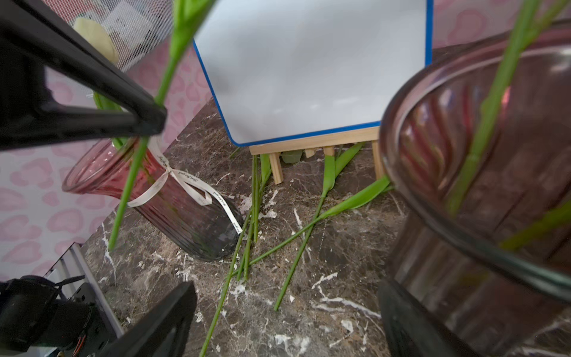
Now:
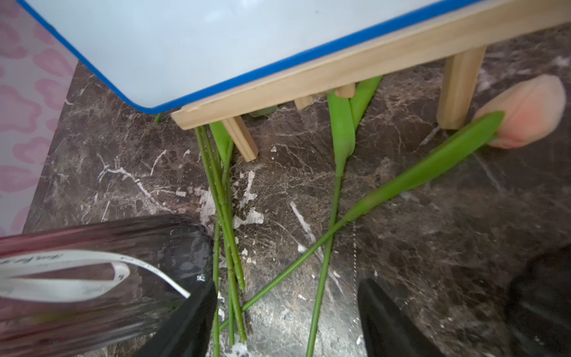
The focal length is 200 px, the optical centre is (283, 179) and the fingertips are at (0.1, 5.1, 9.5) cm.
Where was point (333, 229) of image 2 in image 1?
[312, 222]
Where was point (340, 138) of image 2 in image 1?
[327, 178]
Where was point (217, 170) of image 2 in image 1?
[258, 185]
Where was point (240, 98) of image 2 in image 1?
[283, 144]
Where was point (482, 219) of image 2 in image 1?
[390, 227]
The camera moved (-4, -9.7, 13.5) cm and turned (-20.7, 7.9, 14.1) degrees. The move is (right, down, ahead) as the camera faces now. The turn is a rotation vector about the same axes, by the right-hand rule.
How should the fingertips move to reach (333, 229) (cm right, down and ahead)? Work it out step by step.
In image 1: (312, 222)
Lens distortion: small
Without the rotation = (312, 222) rotated by (20.7, -7.9, -14.1) degrees = (285, 145)
Shift in y = 145 - 229 = -84 px
Pixels from centre = 145 - 179 = -34 px
Depth = (focal length * move down - pixels from centre * move ahead) / shift = (200 * (-9.7) - (-34) * 13.5) / (-84) = (-1940 - (-459)) / (-84) = -1481 / (-84) = 17.6 cm
Right of the camera: about 4.5 cm
Down from the camera: about 4.1 cm
Offset = (right, down, depth) - fingertips = (4.5, 4.1, 17.6) - (0.1, 5.1, 9.5) = (4.4, -1.0, 8.1) cm
Between the fingers? no
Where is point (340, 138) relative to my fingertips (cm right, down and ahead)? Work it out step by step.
In image 1: (327, 178)
Lens distortion: small
Without the rotation = (327, 178) rotated by (20.7, -7.9, -14.1) degrees = (290, 96)
Shift in x = 290 - 340 = -50 px
Pixels from centre = 290 - 283 = 7 px
Depth = (focal length * move right - pixels from centre * move ahead) / shift = (200 * (-4) - 7 * 13.5) / (-50) = (-800 - 94.5) / (-50) = -894.5 / (-50) = 17.9 cm
Right of the camera: about 5.2 cm
Down from the camera: about -3.4 cm
Offset = (right, down, depth) - fingertips = (5.2, -3.4, 17.9) - (0.1, 5.1, 9.5) = (5.1, -8.5, 8.4) cm
Between the fingers? no
